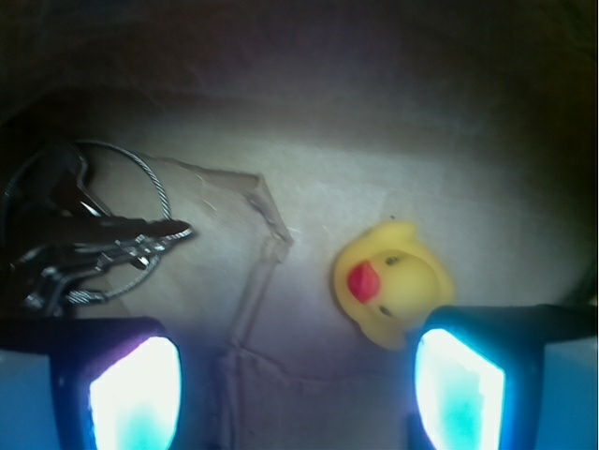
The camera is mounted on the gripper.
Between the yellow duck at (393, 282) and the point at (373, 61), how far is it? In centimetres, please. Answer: ~6.0 centimeters.
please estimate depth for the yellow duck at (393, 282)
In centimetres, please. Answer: ~7.5 centimeters.
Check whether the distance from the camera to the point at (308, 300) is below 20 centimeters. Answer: Yep.
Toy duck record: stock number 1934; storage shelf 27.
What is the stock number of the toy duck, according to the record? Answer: The stock number of the toy duck is 1934.
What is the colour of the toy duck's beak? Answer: Red or pinkish red
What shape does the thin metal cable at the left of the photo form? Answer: A rounded loop
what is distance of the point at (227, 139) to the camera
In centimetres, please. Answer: ~9.6 centimeters.
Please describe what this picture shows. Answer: The picture shows a yellow rubber duck on a pale, creased surface, with a dark metallic object and a looped wire cable at the left and two brightly glowing gripper fingers at the bottom.
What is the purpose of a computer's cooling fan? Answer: A cooling fan moves air through the computer to carry heat away from its components.
